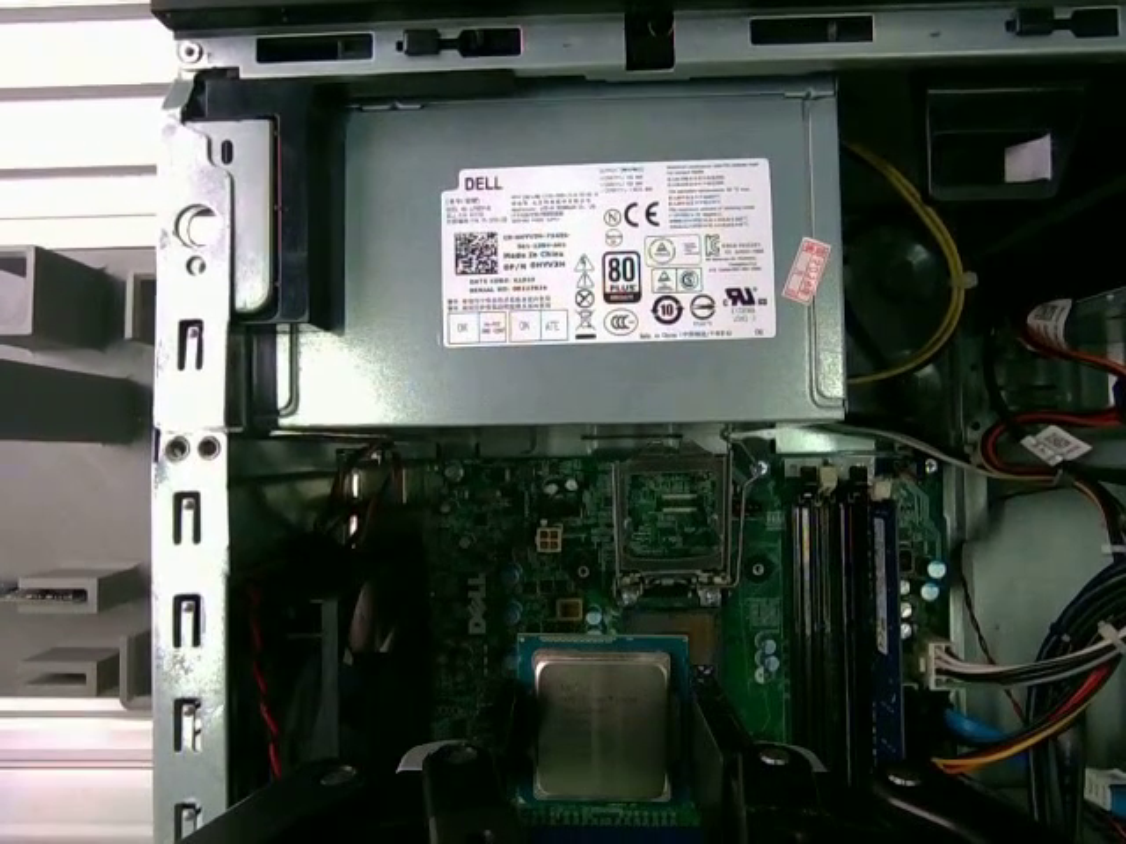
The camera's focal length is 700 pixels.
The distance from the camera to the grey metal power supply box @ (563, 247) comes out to 16.3 cm.
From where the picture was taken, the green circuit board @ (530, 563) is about 30.1 cm away.
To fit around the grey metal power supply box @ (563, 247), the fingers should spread 7.9 cm.
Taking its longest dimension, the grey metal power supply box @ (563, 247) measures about 11.5 cm.
